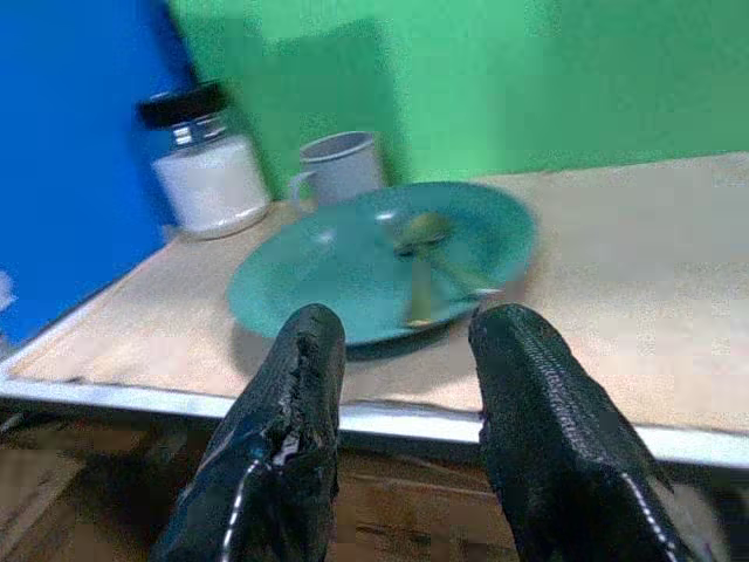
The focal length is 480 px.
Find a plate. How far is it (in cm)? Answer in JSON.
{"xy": [334, 258], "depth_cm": 42.1}
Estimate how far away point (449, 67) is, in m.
0.461
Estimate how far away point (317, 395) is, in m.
0.074
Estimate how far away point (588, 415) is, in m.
0.065
